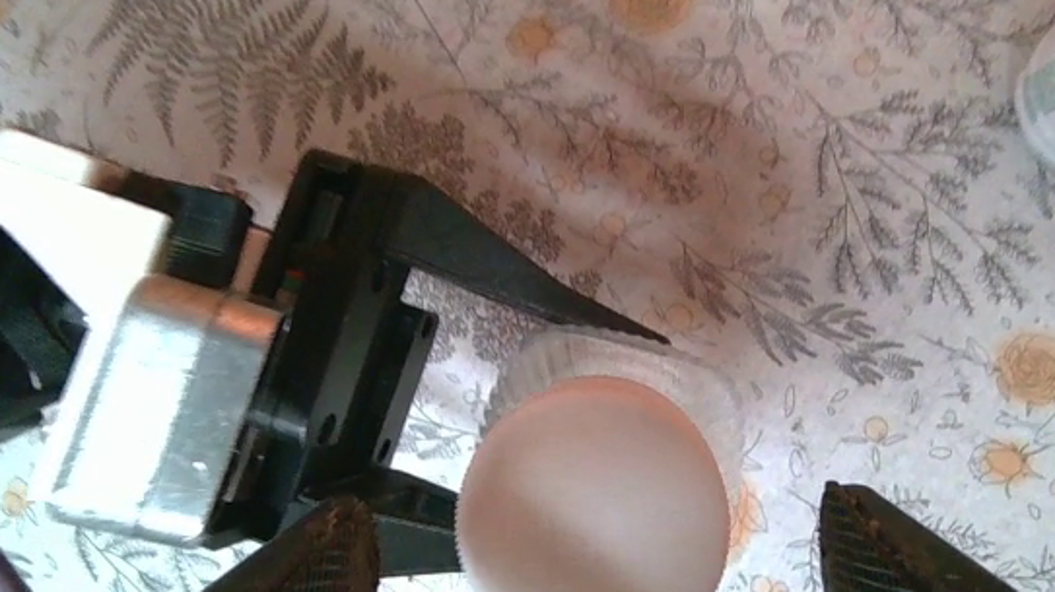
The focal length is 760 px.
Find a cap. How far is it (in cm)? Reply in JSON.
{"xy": [589, 530], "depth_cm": 10.6}
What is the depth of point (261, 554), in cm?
7.5
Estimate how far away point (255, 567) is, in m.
0.072
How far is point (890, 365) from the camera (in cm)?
29.9
